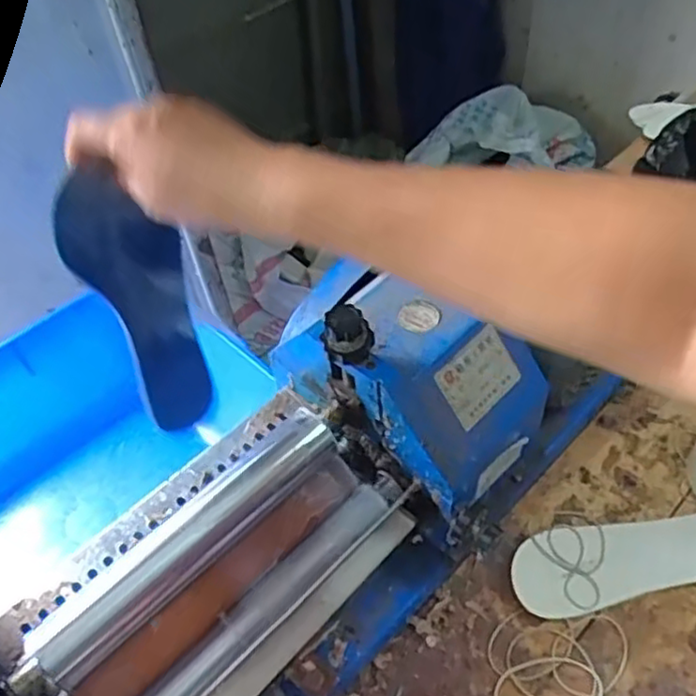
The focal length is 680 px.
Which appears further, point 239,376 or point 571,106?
point 571,106

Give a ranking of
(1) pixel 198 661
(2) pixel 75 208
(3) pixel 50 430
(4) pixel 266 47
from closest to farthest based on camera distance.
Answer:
(2) pixel 75 208, (1) pixel 198 661, (3) pixel 50 430, (4) pixel 266 47

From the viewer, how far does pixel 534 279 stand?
1.000 ft

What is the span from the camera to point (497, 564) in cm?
67.1

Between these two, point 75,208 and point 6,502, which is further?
point 6,502

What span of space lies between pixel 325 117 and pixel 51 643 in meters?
1.567

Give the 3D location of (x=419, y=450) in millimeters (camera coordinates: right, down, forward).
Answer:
(57, 81, 541)

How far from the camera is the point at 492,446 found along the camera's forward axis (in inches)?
24.60

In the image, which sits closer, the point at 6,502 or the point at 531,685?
the point at 531,685

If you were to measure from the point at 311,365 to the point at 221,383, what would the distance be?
18.43 inches

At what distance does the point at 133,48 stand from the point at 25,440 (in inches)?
25.15

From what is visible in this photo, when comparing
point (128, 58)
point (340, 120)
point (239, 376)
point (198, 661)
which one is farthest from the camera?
point (340, 120)

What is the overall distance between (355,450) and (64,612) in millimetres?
270

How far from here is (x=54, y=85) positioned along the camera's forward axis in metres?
0.999

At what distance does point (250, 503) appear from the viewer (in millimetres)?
537

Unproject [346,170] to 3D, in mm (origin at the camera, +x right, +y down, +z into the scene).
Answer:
(-1, -91, 348)

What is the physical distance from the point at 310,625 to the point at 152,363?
0.250 meters

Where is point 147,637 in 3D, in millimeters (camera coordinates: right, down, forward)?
(-150, 216, 511)

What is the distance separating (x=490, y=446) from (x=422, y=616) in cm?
17.1

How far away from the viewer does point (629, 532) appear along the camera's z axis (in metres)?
0.680

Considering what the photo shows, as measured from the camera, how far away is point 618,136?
5.403 ft

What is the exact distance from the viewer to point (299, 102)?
1738 millimetres

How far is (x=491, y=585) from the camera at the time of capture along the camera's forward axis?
655 millimetres
